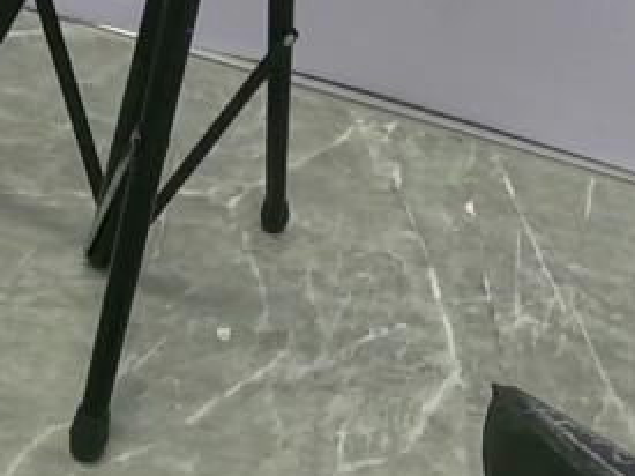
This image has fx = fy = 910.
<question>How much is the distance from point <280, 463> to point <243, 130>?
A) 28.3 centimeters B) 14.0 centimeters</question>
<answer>A) 28.3 centimeters</answer>
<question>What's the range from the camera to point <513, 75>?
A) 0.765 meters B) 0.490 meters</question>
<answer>A) 0.765 meters</answer>
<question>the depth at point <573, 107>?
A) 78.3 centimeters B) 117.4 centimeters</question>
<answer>A) 78.3 centimeters</answer>
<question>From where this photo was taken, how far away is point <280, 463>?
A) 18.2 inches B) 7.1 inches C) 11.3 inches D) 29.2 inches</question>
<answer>A) 18.2 inches</answer>
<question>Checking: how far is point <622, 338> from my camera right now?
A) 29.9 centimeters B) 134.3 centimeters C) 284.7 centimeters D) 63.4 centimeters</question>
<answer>D) 63.4 centimeters</answer>
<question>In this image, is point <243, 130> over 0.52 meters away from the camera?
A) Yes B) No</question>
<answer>A) Yes</answer>
